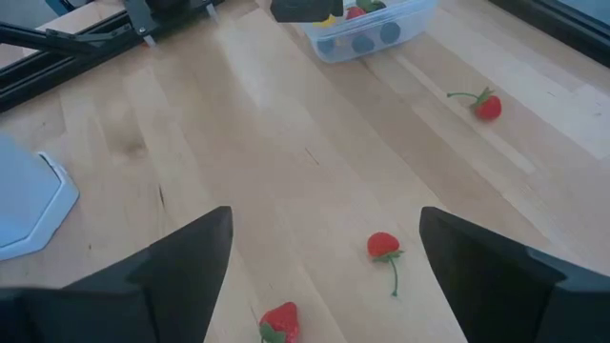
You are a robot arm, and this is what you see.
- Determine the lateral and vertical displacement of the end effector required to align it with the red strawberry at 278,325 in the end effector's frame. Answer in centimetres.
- 3.1 centimetres left, 13.8 centimetres down.
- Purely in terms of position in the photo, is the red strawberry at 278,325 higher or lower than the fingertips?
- Lower.
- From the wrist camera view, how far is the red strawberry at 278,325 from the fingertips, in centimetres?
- 16.4 centimetres.
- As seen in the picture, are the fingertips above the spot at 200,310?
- Yes.
